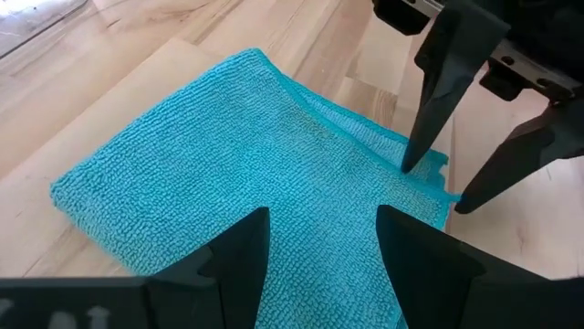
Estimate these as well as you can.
For a straight-on approach to the cloth seen at (x=236, y=155), what lateral and vertical repositioning does the gripper need first? Reply in plain English.
Answer:
That's 4 cm to the left and 1 cm up.
